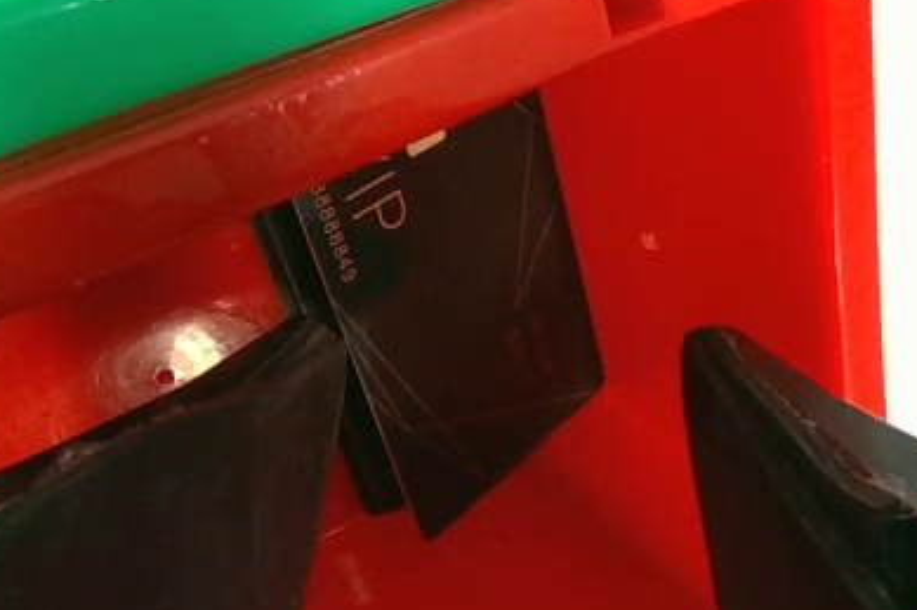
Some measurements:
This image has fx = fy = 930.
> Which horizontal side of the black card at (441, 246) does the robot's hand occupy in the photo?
right
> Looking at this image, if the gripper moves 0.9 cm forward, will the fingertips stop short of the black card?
yes
